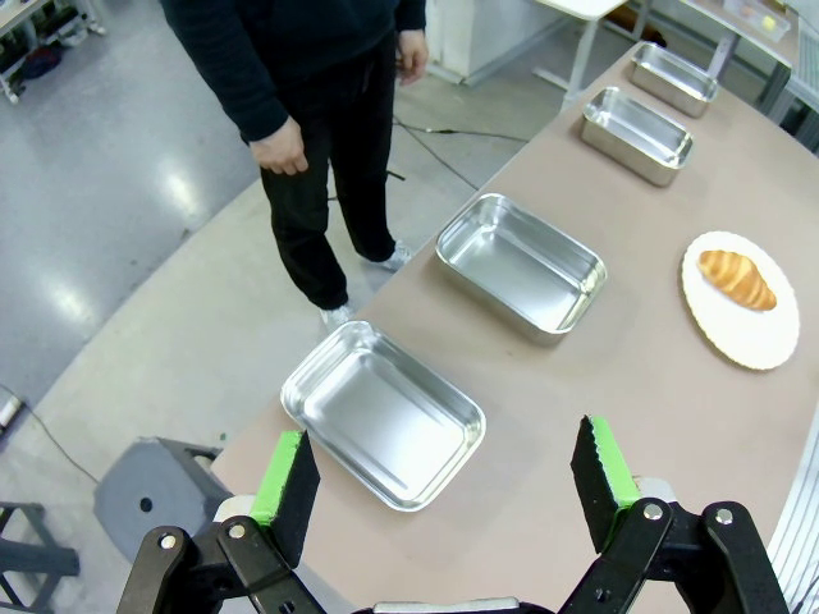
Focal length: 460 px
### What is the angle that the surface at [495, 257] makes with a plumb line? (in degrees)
approximately 89°

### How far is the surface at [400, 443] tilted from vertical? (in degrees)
approximately 88°

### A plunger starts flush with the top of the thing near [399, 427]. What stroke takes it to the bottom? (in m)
approximately 0.055 metres

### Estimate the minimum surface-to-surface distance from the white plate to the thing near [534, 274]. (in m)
approximately 0.136 metres

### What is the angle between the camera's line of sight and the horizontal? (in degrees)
approximately 63°

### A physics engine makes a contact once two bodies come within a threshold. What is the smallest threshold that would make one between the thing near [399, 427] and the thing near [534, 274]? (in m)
approximately 0.099 metres

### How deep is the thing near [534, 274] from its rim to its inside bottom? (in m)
approximately 0.054 metres

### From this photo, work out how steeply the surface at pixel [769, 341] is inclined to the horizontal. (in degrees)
approximately 4°

